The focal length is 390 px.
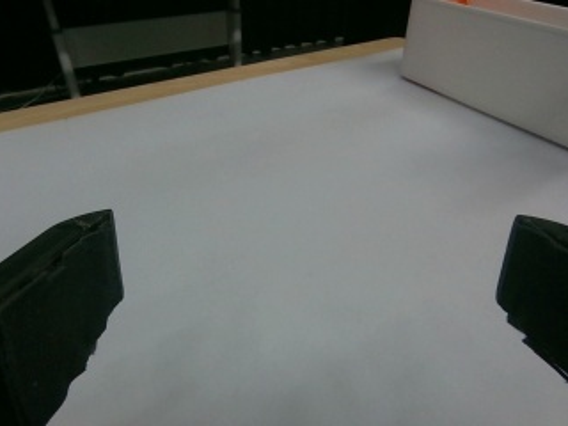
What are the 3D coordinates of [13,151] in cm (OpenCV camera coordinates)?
(-22.8, -5.2, 31.6)

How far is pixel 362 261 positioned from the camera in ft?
0.78

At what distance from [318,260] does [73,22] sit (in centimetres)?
164.4

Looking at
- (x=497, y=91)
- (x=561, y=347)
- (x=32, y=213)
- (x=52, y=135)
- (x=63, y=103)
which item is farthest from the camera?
(x=63, y=103)

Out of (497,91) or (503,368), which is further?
(497,91)

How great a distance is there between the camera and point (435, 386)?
178 mm

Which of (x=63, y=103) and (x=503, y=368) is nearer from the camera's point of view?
(x=503, y=368)

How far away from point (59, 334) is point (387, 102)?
0.42 m

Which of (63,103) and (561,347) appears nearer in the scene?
(561,347)

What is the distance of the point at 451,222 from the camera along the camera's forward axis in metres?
0.27

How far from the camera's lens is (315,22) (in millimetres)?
2568

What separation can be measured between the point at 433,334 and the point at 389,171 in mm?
154

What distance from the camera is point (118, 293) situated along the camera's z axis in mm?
86

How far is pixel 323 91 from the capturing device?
0.45m

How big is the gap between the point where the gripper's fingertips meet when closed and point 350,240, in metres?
0.14

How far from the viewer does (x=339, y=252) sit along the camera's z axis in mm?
242

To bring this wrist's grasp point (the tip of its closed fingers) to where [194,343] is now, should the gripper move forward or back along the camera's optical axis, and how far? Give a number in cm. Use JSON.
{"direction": "forward", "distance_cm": 7.4}

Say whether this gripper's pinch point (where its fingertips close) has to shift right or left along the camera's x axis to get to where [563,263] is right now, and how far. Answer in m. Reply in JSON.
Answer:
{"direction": "right", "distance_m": 0.045}

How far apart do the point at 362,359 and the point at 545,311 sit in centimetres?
12.2

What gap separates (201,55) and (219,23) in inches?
17.58

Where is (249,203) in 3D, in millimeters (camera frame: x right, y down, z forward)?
(-25, -7, 276)

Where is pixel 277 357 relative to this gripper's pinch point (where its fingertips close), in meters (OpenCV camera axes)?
(-0.009, 0.062, 0.071)

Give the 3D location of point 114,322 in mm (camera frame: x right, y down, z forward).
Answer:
(-87, 56, 194)

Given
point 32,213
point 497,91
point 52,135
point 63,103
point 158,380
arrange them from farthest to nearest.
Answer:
point 63,103
point 497,91
point 52,135
point 32,213
point 158,380

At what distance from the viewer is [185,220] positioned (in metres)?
0.26

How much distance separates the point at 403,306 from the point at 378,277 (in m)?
0.02

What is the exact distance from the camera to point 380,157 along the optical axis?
33.5cm
